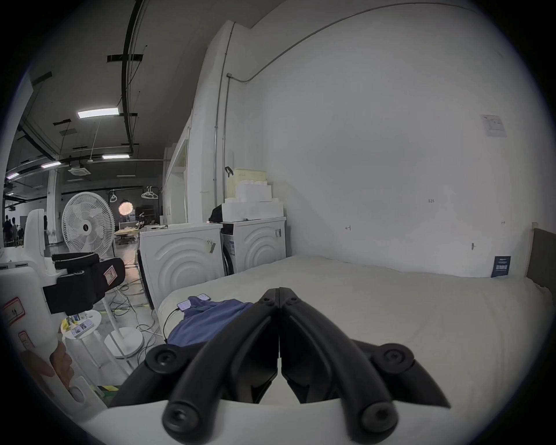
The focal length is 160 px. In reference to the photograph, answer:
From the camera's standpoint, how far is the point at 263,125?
6.231 feet

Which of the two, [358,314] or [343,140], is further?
[343,140]

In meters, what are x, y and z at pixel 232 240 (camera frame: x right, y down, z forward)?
(-0.340, 0.129, 1.200)

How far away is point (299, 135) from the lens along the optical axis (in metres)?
1.504

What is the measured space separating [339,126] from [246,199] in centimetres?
101.6

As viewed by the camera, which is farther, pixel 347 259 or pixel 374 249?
pixel 347 259

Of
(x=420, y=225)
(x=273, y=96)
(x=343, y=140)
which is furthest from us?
(x=273, y=96)

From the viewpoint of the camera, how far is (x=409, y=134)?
78.7 centimetres

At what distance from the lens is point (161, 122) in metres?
3.793

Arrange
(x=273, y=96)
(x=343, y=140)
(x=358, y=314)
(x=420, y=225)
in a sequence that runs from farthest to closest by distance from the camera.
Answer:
1. (x=273, y=96)
2. (x=343, y=140)
3. (x=420, y=225)
4. (x=358, y=314)

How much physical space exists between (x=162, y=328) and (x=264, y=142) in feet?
6.804

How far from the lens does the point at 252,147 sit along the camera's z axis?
82.66 inches

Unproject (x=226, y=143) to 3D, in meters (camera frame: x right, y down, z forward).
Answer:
(-0.715, -1.085, 2.026)

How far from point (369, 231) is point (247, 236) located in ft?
3.092

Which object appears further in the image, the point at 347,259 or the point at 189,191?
the point at 189,191

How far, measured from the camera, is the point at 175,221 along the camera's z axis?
4.416m

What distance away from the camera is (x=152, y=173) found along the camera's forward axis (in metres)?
5.486

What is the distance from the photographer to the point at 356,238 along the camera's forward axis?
3.891 ft

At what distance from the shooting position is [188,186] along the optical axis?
91.84 inches

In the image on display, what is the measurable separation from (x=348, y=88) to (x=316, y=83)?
1.267 feet

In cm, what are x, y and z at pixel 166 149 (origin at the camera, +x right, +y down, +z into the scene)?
(-456.2, -299.6, 530.7)

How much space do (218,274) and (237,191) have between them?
0.716 metres

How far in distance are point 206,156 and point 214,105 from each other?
2.669ft
